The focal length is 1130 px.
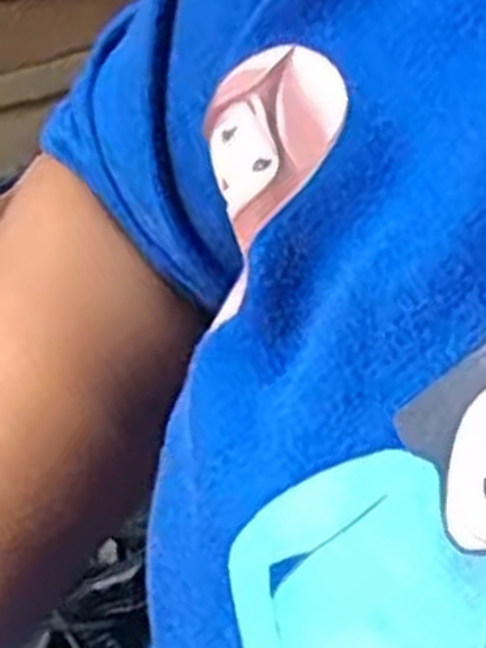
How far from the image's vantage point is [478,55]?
0.664 feet

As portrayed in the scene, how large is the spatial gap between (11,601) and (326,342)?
0.142 metres

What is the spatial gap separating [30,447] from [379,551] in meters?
0.151

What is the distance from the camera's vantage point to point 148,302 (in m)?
0.341

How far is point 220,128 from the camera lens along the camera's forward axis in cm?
23.3

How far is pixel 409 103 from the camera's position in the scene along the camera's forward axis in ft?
0.692

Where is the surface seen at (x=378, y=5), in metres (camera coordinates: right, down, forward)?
(0.025, -0.059, 0.219)

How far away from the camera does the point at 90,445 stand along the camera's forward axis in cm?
32.1

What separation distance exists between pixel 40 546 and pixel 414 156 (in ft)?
0.526

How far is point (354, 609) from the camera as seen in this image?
0.179m

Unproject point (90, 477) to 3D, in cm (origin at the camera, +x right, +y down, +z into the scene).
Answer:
(-4.4, 4.4, 32.2)

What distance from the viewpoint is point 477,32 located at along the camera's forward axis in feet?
0.667

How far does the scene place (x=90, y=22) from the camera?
119.6cm

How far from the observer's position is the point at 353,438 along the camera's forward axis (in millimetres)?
190

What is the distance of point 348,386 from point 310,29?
0.076m

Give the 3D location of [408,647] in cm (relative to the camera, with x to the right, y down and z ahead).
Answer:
(2.6, 5.0, 17.3)
